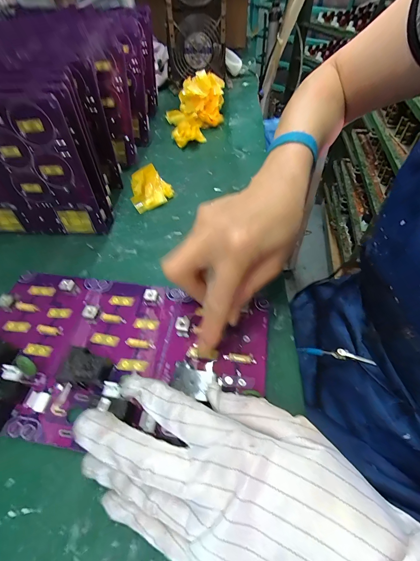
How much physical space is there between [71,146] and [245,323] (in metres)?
0.222

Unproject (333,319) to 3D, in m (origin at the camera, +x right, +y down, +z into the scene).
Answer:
(0.149, 0.047, 0.316)

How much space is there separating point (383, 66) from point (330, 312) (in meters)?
0.261

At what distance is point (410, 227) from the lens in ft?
0.587

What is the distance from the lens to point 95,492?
164 millimetres

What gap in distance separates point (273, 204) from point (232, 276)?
7.0 cm

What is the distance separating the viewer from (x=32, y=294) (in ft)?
0.847

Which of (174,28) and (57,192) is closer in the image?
(57,192)

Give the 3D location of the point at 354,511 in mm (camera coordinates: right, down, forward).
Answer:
(65, 104, 117)

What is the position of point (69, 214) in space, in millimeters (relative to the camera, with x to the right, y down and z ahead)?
(-154, -72, 292)

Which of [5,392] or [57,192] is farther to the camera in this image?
[57,192]

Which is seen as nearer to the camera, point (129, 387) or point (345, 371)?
point (129, 387)

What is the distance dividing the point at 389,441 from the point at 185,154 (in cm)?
44.7

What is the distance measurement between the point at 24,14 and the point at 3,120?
1.648 ft

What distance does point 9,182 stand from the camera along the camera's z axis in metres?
0.266

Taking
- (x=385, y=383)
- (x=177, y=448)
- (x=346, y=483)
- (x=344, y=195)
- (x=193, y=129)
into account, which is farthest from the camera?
(x=344, y=195)

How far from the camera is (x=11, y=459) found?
178 millimetres

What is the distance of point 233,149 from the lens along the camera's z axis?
41.9 cm

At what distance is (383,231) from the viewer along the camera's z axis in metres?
0.209

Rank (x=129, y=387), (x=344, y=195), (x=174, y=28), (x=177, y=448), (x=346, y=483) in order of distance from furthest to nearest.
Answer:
1. (x=344, y=195)
2. (x=174, y=28)
3. (x=129, y=387)
4. (x=177, y=448)
5. (x=346, y=483)

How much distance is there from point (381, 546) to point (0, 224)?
410 millimetres

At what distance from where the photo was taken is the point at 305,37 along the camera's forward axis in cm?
127.8

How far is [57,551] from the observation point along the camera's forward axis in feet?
0.491
